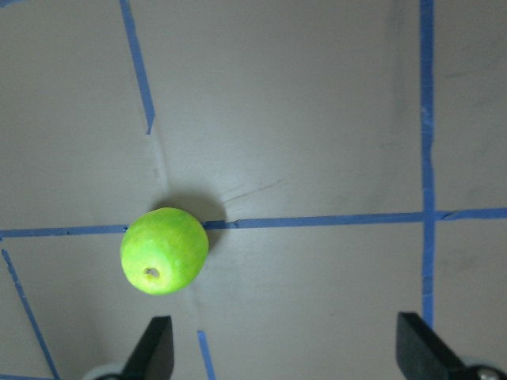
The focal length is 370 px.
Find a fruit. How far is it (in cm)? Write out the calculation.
Position in the image: (164, 245)
Edge pixels: (122, 265), (207, 236)
Apparent size = sqrt((207 - 122)^2 + (265 - 236)^2) = 90 px
Actual size ≈ 8.1 cm
Distance = focal length * actual size / apparent size = 370 * 8.1 / 90 = 33.3 cm
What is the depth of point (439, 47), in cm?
27.5
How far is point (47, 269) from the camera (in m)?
0.44
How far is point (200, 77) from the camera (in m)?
0.32
